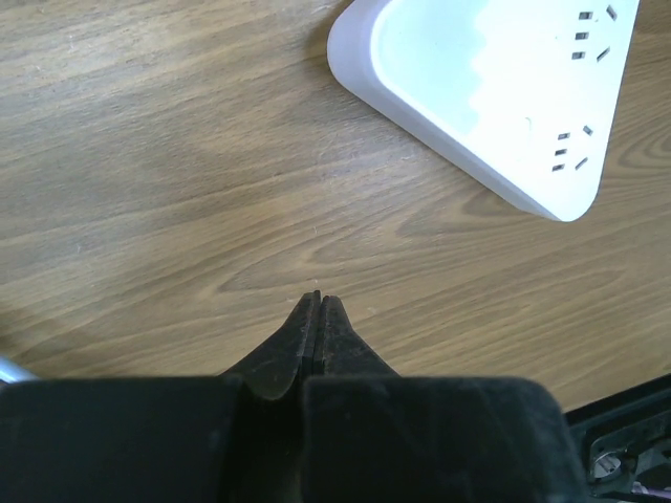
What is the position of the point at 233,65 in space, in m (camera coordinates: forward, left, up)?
(0.155, 0.040, 0.073)

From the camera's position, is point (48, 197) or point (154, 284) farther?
point (154, 284)

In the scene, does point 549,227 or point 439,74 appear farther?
point 549,227

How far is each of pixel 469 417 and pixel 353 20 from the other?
131mm

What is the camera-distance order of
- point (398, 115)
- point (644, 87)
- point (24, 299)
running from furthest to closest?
1. point (644, 87)
2. point (24, 299)
3. point (398, 115)

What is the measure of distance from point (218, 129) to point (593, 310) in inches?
9.79

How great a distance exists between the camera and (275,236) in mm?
188

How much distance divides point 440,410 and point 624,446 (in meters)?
0.407

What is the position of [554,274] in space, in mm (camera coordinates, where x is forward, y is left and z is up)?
(239, -126, -10)

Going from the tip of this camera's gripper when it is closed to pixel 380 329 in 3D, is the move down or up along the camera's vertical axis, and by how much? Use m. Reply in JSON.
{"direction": "down", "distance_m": 0.023}

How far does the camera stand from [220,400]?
3.6 centimetres

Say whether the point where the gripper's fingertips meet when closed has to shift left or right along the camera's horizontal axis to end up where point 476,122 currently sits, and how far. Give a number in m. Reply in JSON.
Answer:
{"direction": "right", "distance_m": 0.054}

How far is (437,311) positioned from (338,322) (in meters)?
0.130

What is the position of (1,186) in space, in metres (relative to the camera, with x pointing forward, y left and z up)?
(0.153, 0.127, 0.027)

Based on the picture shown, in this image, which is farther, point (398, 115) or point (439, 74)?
point (398, 115)

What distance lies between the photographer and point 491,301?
0.775 ft

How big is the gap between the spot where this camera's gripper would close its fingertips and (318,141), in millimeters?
70

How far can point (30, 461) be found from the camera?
0.030 m

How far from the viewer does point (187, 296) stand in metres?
0.190

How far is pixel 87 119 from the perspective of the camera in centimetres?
15.1

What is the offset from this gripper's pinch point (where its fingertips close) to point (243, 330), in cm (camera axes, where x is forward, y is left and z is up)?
(5.6, 4.2, -2.0)

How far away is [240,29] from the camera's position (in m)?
0.150

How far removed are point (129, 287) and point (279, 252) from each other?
6.8cm

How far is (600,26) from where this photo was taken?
15.0cm

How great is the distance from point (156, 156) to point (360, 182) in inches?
3.38

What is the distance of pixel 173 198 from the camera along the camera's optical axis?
17.0 cm

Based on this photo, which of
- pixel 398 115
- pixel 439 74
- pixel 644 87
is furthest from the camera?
pixel 644 87
